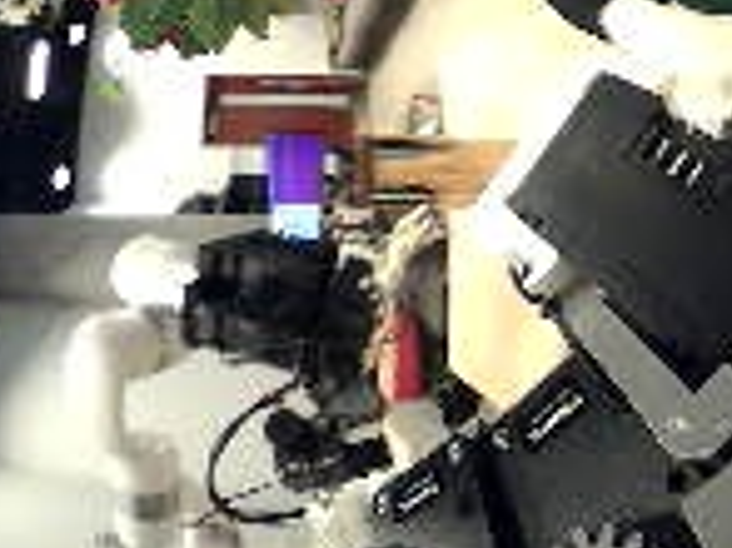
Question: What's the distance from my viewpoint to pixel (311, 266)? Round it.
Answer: 30 centimeters.

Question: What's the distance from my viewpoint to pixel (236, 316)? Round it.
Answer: 30 centimeters.

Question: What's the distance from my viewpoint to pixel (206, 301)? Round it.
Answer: 31 centimeters.

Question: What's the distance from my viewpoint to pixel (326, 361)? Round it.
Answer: 31 centimeters.

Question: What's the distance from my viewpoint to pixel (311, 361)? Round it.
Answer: 30 centimeters.

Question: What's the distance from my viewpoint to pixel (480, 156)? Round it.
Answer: 50 centimeters.

